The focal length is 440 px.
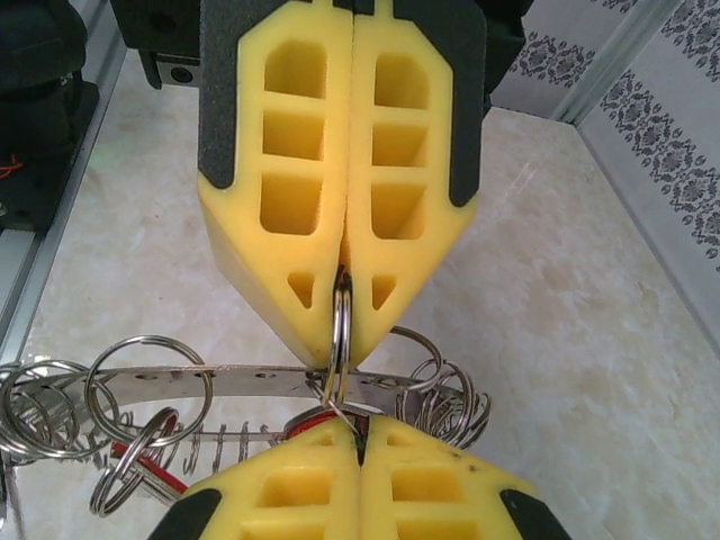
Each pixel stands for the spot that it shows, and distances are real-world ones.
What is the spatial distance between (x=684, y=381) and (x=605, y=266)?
6.27 inches

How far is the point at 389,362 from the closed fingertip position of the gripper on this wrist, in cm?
29.6

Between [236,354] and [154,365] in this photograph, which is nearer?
[154,365]

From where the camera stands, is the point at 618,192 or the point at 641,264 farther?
the point at 618,192

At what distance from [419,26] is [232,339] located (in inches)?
12.23

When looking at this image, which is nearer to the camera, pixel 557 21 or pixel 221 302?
pixel 221 302

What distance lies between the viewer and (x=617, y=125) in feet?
2.440

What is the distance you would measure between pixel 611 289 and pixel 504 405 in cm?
25.1

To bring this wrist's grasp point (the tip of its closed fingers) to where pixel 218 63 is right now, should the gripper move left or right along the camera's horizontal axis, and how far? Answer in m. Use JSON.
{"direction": "left", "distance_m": 0.025}

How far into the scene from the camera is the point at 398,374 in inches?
15.36

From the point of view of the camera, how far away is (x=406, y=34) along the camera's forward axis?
8.2cm

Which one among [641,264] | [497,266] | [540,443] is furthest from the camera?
[641,264]

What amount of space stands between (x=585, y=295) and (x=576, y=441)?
0.624 ft

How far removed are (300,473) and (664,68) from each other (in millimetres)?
845

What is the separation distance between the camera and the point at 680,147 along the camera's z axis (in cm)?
63.7

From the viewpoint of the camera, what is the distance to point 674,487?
400 mm

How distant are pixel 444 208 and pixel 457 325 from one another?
0.365 m

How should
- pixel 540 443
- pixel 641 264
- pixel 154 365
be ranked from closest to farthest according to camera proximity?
pixel 154 365
pixel 540 443
pixel 641 264

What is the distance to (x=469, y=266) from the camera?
48.8 cm

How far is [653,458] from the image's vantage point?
41.2 cm

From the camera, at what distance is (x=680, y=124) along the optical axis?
64.1 cm

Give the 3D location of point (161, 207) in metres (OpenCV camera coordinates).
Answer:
(-0.183, -0.062, 0.407)

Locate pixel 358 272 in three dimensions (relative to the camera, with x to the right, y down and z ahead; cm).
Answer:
(0.0, 0.0, 7.9)

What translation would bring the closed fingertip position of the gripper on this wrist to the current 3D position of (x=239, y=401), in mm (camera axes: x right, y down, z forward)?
(-90, 58, 234)

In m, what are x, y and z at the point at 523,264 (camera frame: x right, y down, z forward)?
(0.192, -0.012, 0.518)

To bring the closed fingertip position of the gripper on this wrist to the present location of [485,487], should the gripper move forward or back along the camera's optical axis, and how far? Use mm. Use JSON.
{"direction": "back", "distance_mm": 30}

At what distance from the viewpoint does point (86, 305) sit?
333 mm
